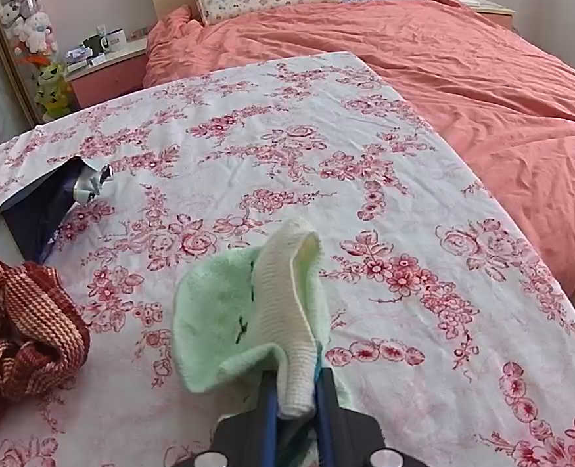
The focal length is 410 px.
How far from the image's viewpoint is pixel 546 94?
35.05 inches

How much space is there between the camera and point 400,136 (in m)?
0.242

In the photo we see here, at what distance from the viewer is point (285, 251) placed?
0.129m

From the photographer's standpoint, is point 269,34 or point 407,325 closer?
point 407,325

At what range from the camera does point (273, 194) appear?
209 millimetres

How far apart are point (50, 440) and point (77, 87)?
6.493ft

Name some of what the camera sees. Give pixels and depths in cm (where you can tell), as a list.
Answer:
- pale green cloth [253,315]
- coral cover [496,85]: 93.5 cm

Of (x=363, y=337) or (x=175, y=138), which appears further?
(x=175, y=138)

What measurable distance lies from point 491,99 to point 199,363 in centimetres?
99.6

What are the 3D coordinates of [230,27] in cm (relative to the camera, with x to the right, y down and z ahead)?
(-23.7, -86.7, 152.6)

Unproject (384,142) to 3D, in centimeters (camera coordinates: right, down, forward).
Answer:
(5.8, -5.6, 23.7)

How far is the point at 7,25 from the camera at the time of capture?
4.891ft

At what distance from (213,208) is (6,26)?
7.168ft

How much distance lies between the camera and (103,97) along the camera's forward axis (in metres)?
1.744

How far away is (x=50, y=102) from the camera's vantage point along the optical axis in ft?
6.015

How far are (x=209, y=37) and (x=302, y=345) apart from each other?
5.225 feet

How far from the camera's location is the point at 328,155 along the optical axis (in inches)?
9.10

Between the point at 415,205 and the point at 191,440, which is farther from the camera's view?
the point at 415,205
